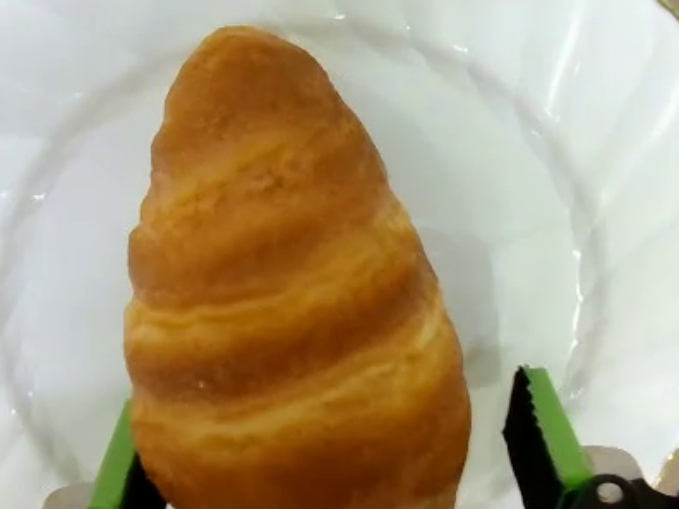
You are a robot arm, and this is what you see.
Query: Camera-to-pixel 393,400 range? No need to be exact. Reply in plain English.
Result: Measured from the camera, pixel 393,400 is 10 cm away.
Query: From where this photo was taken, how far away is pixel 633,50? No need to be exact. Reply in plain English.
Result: The z-distance from the camera to pixel 633,50 is 12 cm.
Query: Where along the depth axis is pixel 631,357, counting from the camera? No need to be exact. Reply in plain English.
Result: The distance between the lens and pixel 631,357 is 15 cm.
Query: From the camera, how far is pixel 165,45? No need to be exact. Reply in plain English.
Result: Pixel 165,45 lies at roughly 11 cm from the camera.
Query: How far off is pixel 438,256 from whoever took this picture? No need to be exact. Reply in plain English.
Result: In camera coordinates, pixel 438,256 has a depth of 14 cm.
